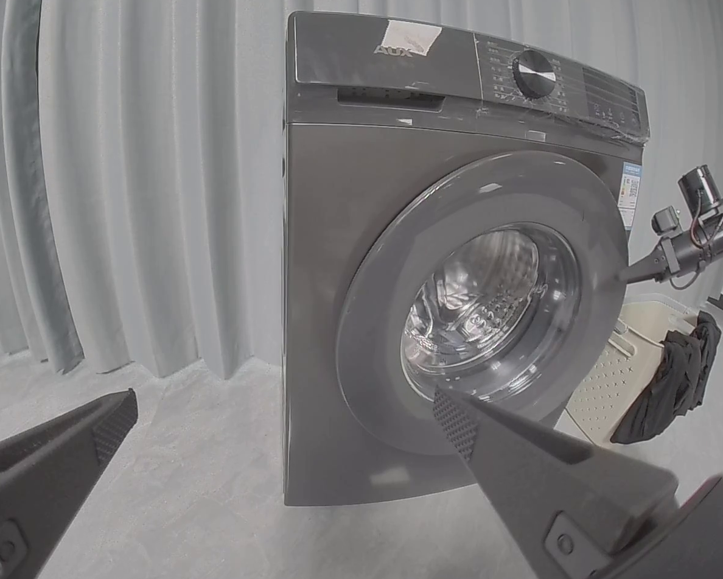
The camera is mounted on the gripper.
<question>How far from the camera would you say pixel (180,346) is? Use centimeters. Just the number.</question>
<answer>88.0</answer>
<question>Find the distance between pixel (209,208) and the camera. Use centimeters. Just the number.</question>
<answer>69.2</answer>
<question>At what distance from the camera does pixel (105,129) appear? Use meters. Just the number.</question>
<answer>0.549</answer>
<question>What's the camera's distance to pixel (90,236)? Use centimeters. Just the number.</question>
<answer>64.6</answer>
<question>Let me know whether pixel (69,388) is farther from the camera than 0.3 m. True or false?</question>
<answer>true</answer>
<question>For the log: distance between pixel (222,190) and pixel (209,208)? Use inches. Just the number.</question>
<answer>2.3</answer>
